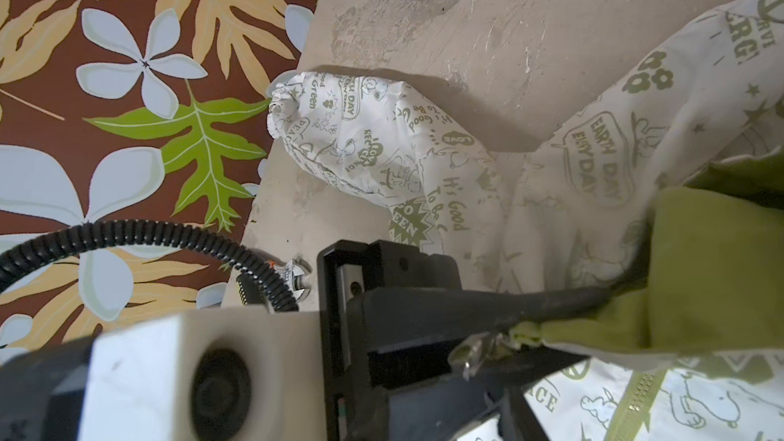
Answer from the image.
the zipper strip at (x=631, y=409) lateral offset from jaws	right: 0.129 meters
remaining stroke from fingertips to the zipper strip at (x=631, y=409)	0.100 meters
